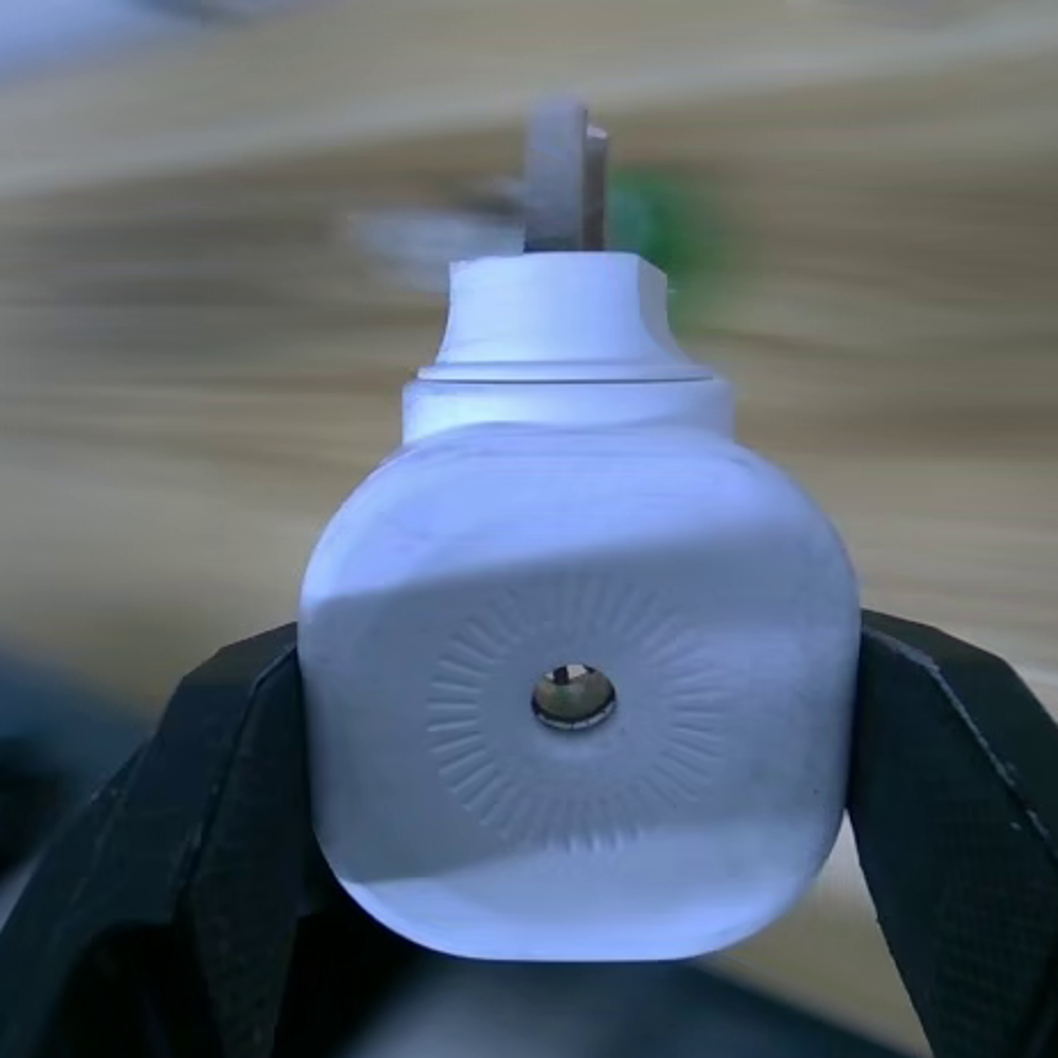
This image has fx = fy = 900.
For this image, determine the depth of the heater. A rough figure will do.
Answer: Maybe 9 cm.
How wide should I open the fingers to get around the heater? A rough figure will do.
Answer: 5 cm or so.
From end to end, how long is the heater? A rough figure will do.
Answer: around 9 cm
